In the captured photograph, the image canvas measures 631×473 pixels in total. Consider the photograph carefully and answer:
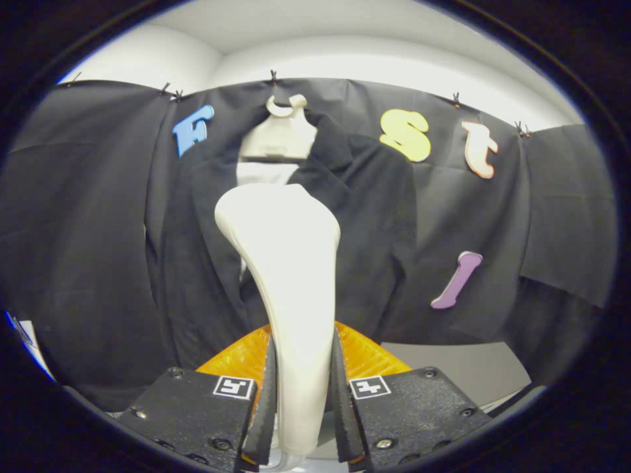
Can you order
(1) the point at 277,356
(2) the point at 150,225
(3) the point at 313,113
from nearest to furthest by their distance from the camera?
(1) the point at 277,356 < (3) the point at 313,113 < (2) the point at 150,225

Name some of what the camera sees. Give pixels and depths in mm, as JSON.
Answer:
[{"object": "dark jacket", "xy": [367, 224], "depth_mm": 254}]

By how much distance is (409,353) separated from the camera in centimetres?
43.1

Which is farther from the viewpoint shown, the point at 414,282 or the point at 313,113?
the point at 414,282

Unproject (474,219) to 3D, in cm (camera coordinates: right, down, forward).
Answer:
(58.7, -7.8, 63.4)

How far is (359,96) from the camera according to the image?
0.646m

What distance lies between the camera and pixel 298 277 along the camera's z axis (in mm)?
124

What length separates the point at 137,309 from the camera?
0.765 m

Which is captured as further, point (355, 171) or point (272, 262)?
point (355, 171)

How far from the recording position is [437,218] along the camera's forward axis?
25.33 inches

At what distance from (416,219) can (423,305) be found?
62.4cm

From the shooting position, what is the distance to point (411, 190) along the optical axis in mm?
267

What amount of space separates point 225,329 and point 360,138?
38.2 cm

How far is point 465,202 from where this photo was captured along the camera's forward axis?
62.4cm

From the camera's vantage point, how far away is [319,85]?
67.3cm

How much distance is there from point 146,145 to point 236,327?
42.28 inches

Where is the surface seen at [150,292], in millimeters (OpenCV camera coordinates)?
(-836, 315, 827)

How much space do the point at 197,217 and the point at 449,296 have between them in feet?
2.901
